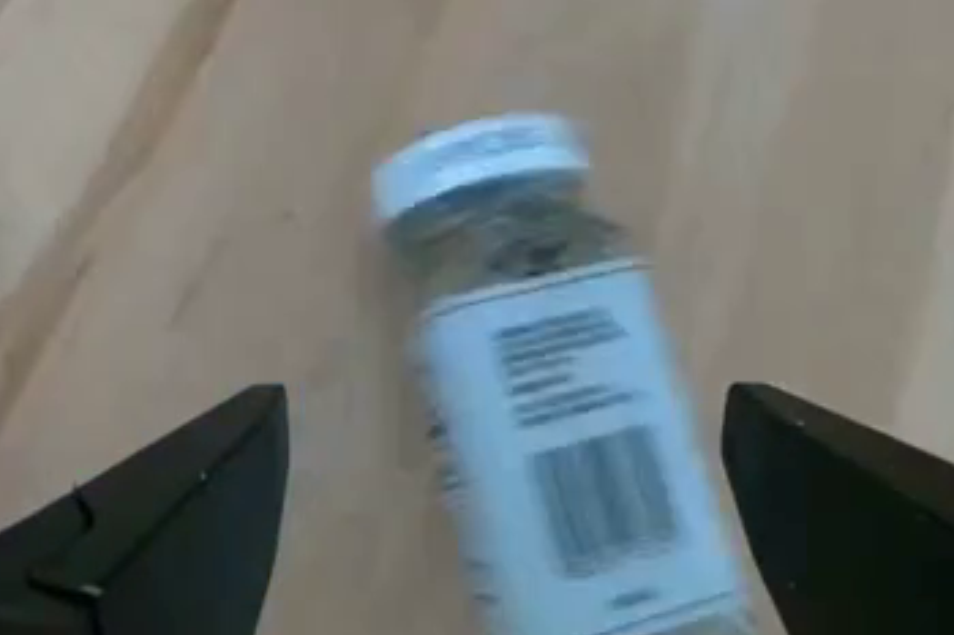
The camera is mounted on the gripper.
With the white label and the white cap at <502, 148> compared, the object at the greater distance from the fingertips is the white cap.
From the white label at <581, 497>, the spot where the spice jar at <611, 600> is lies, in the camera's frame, 0.004 m right, 0.016 m down and 0.004 m back.
